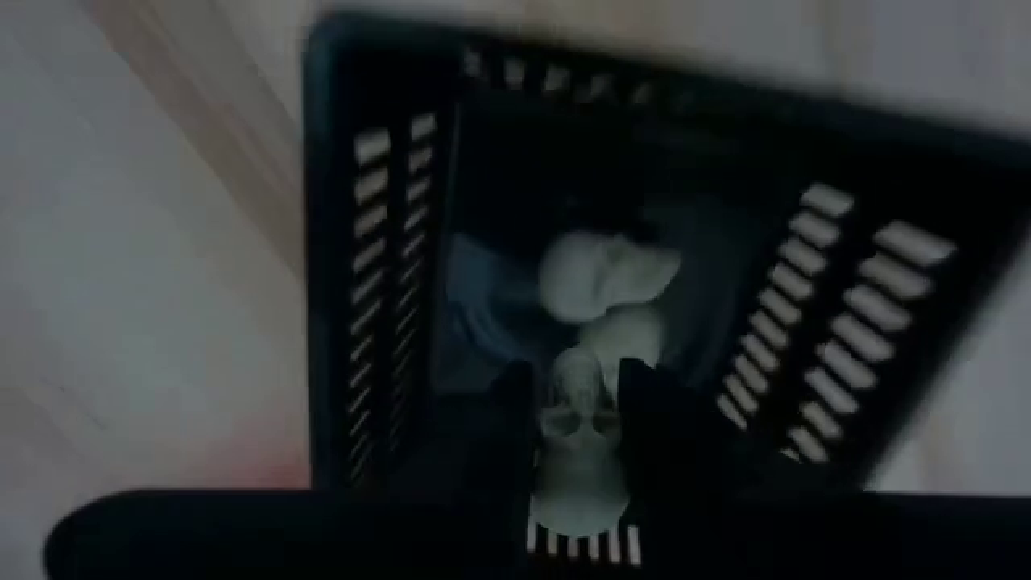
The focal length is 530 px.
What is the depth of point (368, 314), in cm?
10.0
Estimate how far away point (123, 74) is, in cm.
12.8
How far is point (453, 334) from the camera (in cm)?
14.5
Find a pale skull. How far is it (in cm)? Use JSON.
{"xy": [603, 271], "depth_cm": 12.3}
